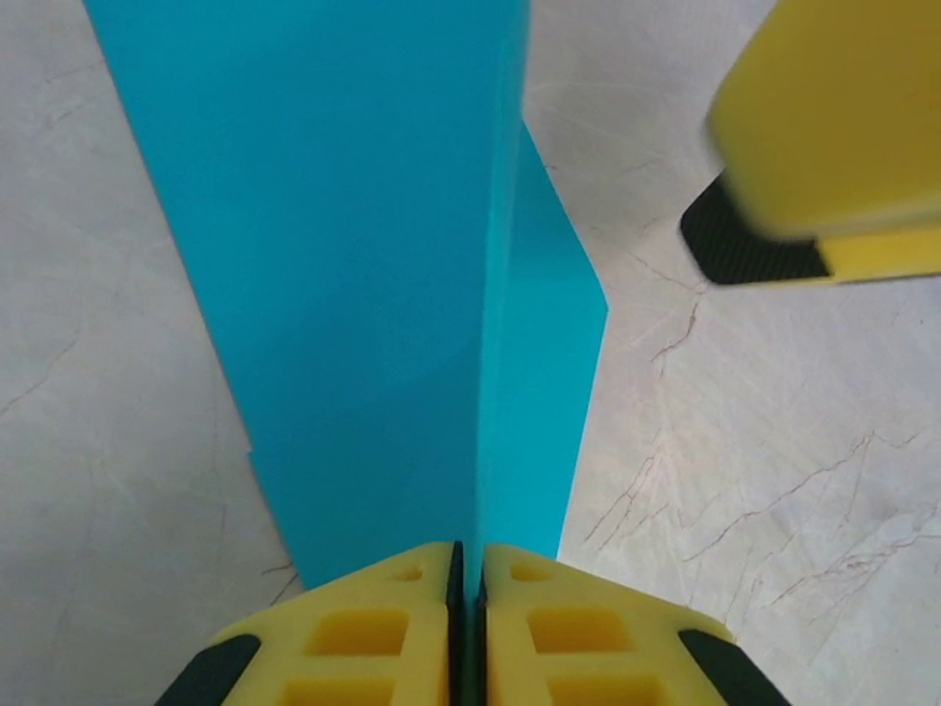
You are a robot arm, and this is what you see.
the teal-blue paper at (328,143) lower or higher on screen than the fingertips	higher
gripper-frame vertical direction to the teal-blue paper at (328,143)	up
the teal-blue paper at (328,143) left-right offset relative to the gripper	1.2 inches to the left
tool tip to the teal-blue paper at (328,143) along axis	2.5 inches
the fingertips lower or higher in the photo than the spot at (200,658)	higher
